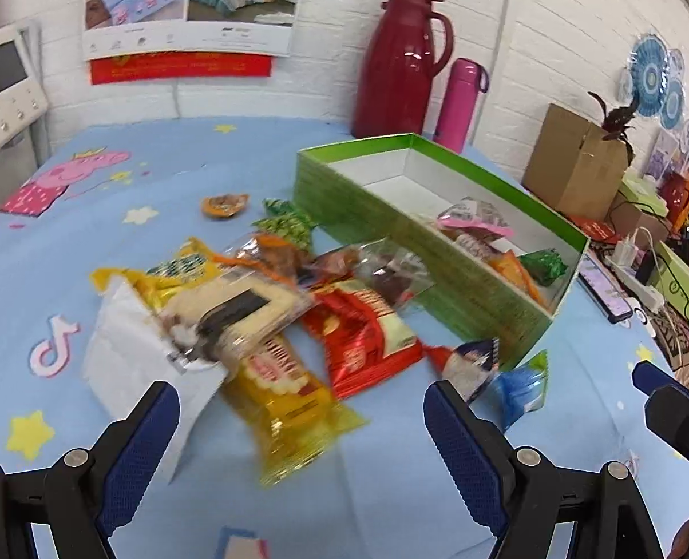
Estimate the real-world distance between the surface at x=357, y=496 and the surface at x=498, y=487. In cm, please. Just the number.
13.6
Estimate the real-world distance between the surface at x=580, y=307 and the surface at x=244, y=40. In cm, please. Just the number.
67.0
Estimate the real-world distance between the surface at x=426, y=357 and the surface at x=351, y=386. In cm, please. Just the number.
7.5
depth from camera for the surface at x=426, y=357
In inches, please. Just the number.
10.3
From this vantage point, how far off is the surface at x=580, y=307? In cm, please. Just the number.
35.7
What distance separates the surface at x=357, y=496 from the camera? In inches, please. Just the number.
6.8
